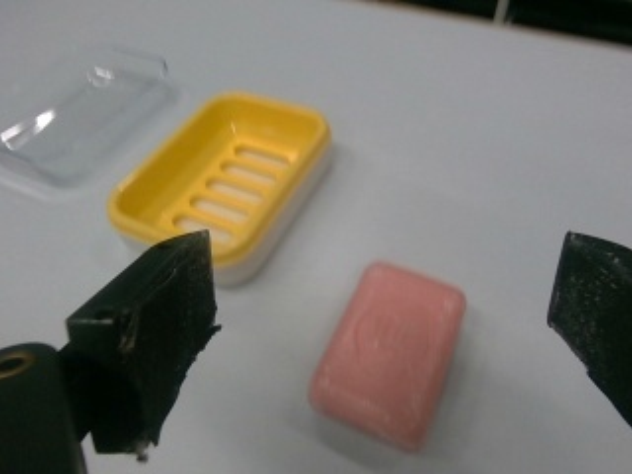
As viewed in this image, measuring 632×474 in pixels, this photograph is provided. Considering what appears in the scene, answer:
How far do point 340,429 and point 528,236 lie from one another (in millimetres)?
158

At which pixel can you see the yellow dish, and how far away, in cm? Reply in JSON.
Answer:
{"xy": [222, 178], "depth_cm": 28.6}

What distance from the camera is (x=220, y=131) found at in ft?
0.995

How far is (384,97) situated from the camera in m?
0.346

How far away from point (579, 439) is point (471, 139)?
0.205m

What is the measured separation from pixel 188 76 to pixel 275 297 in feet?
0.807

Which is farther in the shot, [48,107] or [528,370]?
[48,107]

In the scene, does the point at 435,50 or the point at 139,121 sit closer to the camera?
the point at 139,121

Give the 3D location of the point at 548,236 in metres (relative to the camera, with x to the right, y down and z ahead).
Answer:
(0.141, -0.001, 0.252)

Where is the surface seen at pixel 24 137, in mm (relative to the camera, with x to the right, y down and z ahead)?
(-228, -78, 347)

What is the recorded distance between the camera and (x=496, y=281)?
0.774ft

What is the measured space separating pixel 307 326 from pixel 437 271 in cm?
8.0

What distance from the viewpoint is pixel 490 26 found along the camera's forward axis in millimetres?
402

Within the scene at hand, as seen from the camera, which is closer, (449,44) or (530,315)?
(530,315)

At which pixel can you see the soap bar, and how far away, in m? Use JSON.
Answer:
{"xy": [390, 350], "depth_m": 0.184}

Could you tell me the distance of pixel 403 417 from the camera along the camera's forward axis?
0.551 feet

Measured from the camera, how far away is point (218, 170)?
29.0 cm

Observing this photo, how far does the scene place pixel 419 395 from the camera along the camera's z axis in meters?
0.172

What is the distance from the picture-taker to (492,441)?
18.6 cm
